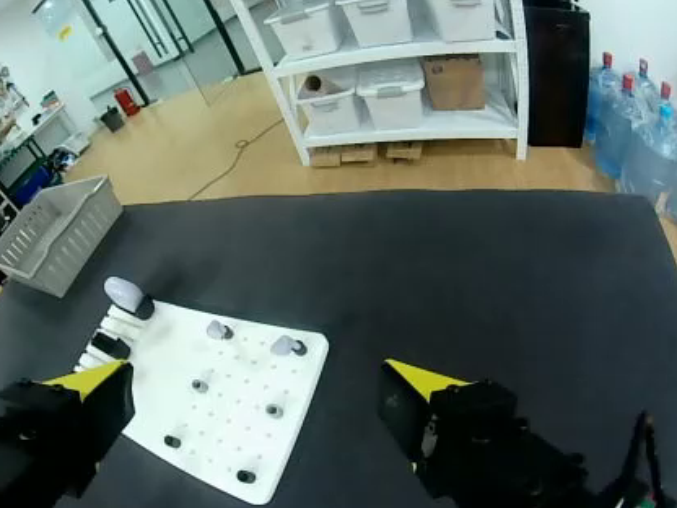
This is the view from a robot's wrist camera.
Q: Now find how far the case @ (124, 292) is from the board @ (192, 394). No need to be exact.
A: Approximately 136mm.
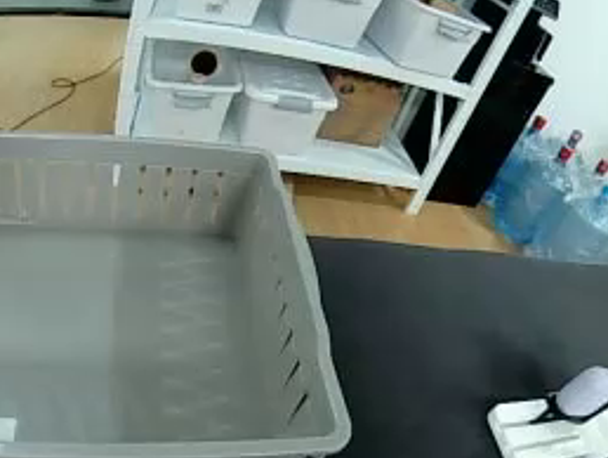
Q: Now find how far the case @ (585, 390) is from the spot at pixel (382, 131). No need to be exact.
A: Approximately 1686mm.
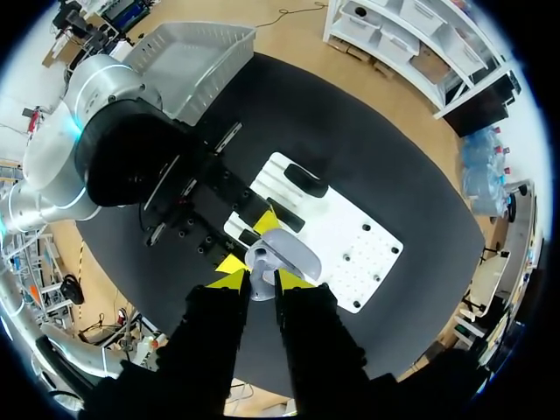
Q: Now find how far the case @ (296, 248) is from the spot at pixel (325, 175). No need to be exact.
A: Approximately 212mm.
